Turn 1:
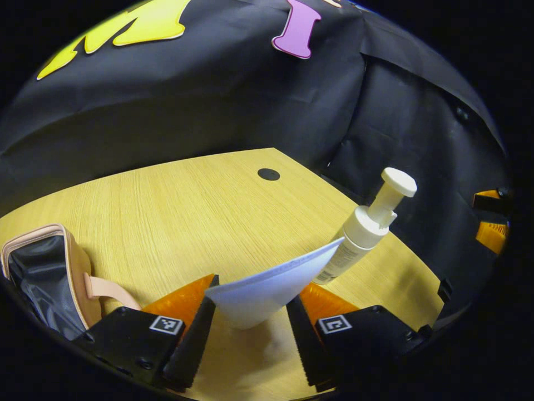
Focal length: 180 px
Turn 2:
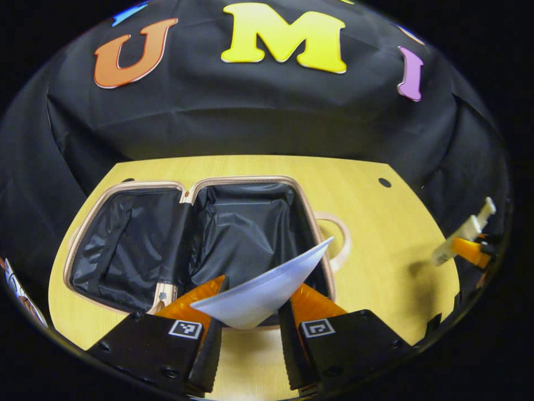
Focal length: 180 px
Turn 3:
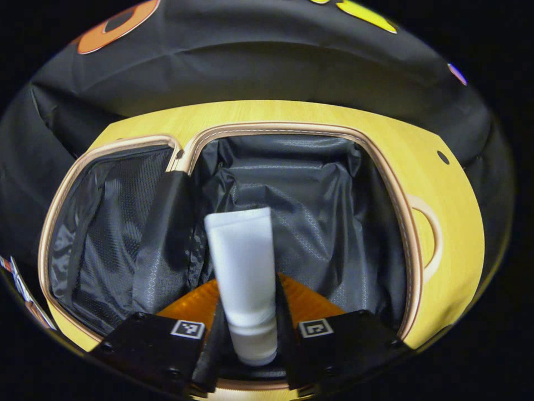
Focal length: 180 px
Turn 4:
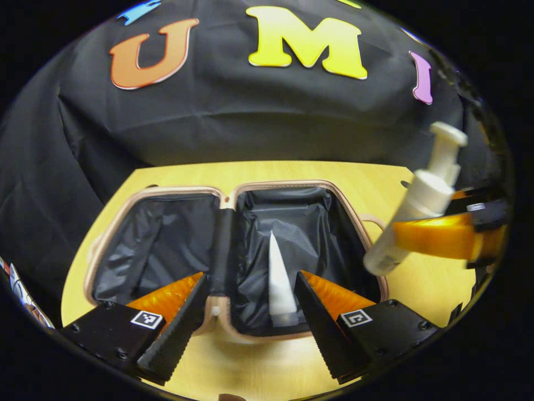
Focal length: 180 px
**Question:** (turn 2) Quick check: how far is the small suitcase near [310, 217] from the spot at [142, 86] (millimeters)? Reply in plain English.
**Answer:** I get 529 mm.

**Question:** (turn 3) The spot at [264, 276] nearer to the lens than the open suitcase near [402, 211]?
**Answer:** yes

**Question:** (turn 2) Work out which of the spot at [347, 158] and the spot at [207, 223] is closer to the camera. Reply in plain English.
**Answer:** Closer: the spot at [207, 223]

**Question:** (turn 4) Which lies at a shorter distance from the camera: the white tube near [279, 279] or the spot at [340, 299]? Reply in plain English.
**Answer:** The spot at [340, 299] is nearer.

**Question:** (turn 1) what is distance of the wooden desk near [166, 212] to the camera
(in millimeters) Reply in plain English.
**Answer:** Looks like 247 mm.

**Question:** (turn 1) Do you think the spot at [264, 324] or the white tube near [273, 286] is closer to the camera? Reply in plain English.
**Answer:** The white tube near [273, 286] is closer to the camera.

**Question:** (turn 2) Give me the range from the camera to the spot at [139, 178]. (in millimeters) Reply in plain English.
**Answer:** About 424 mm from the camera.

